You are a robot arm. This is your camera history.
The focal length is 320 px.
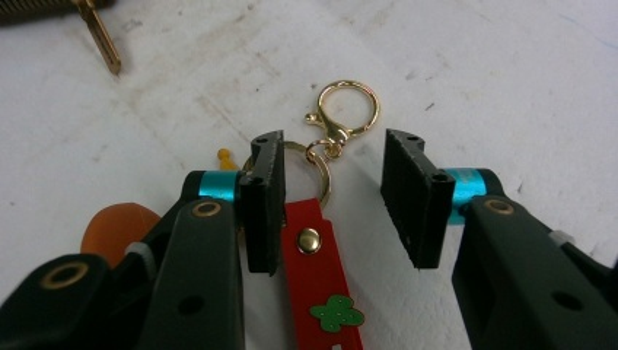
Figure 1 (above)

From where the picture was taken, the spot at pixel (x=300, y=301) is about 9.1 cm away.
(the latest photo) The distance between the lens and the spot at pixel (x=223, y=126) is 11.7 cm.
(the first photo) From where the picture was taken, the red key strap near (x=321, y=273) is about 9.3 cm away.
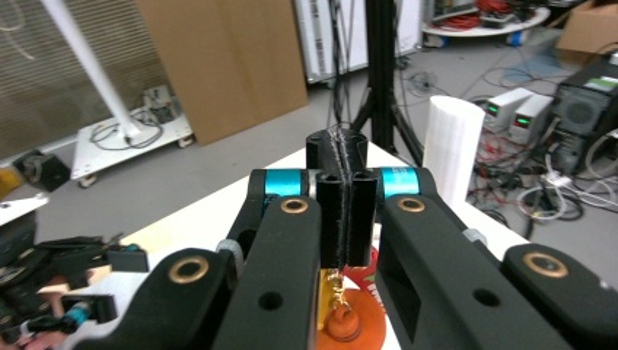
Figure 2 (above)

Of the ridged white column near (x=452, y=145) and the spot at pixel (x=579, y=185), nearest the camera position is the ridged white column near (x=452, y=145).
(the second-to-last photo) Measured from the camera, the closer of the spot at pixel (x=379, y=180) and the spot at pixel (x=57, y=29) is the spot at pixel (x=379, y=180).
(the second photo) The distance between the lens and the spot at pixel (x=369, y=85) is 124.7 cm.
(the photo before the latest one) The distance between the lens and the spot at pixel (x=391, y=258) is 10.1 cm.
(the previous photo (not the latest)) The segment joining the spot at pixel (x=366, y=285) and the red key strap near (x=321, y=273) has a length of 1.6 cm.
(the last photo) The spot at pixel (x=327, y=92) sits 214.3 cm from the camera.
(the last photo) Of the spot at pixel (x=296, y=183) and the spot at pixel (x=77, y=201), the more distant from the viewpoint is the spot at pixel (x=77, y=201).
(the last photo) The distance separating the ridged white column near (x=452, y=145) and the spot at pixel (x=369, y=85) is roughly 118.8 cm.
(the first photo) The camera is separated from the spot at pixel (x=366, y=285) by 9.8 cm.
